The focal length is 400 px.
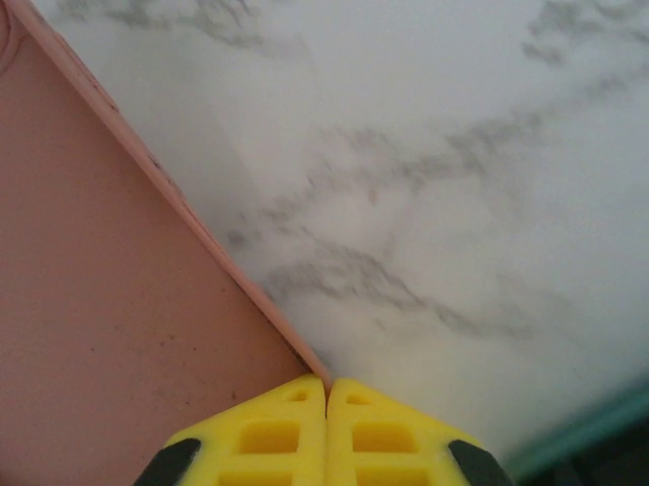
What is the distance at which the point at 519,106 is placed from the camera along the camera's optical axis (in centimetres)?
8.2

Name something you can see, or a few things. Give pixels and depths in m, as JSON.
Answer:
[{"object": "case", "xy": [123, 294], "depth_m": 0.102}]

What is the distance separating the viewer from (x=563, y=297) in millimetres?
84

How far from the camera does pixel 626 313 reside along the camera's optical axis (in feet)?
0.266

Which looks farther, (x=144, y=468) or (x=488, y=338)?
(x=144, y=468)

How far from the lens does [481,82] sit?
3.29 inches

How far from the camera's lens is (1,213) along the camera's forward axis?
99 millimetres

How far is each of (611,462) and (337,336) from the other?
0.059 metres

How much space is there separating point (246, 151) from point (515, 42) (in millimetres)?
63

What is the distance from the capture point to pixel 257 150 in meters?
0.096

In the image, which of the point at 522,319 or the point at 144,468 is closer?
the point at 522,319

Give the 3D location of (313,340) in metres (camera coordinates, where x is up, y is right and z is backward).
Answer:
(-0.023, -0.003, -0.097)

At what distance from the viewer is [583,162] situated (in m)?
0.081

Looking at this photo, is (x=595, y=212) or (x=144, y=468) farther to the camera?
(x=144, y=468)

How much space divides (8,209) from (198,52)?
62 mm

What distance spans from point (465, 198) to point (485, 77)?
0.084 feet

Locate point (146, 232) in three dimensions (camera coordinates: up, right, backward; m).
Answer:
(0.003, -0.044, -0.098)

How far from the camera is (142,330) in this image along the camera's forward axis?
0.104 meters
